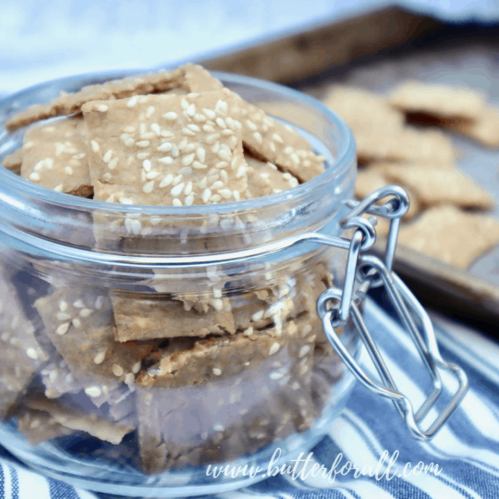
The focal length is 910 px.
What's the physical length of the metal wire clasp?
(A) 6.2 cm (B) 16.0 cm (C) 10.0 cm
(A) 6.2 cm
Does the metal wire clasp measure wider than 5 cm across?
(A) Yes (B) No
(B) No
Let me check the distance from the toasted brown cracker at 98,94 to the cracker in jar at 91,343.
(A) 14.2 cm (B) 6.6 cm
(B) 6.6 cm
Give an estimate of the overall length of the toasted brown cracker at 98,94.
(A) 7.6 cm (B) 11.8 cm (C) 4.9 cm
(C) 4.9 cm
